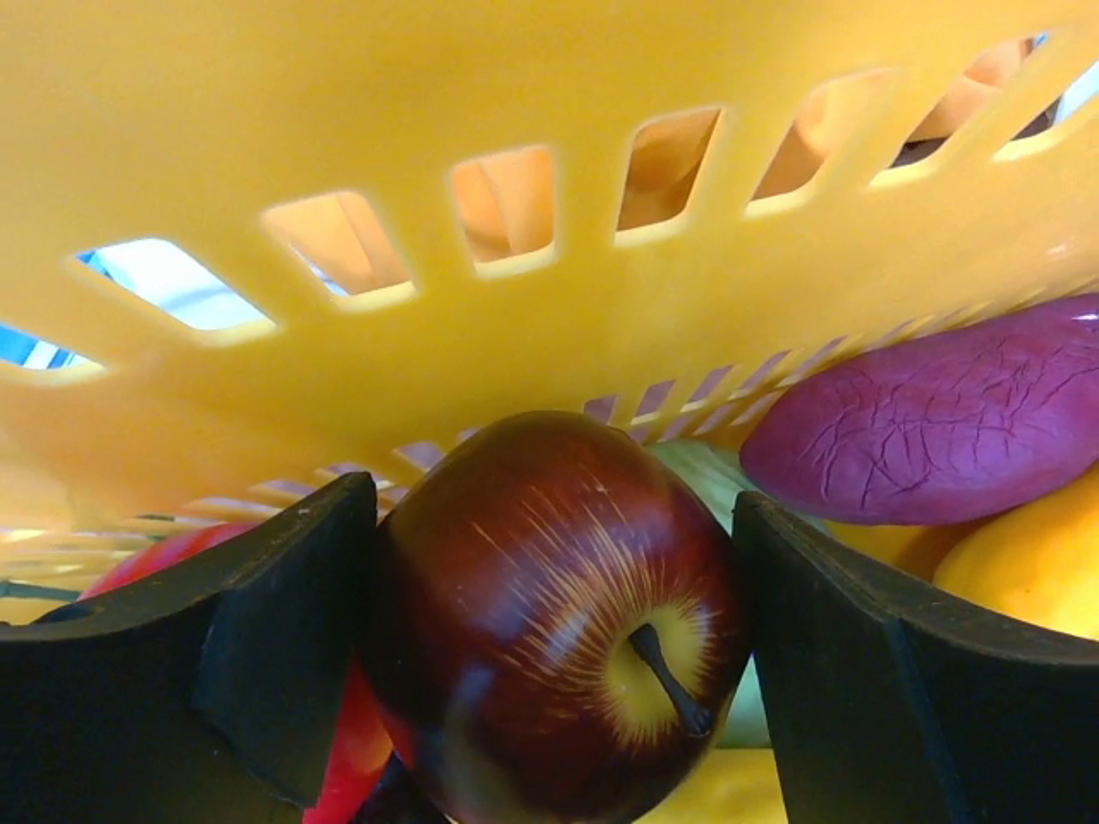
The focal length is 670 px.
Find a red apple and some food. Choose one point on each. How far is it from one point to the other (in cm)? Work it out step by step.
Red apple: at (352, 764), depth ≈ 13.0 cm
Food: at (555, 639), depth ≈ 9.7 cm
Gap in the image plane ≈ 5.4 cm
Depth gap = 13.0 - 9.7 = 3.3 cm
Straight-line distance = sqrt(gap in the image plane^2 + depth gap^2) = sqrt(5.4^2 + 3.3^2) = 6.3 cm
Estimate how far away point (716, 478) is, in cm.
18.2
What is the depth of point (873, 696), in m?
0.083
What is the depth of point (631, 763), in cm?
10.1
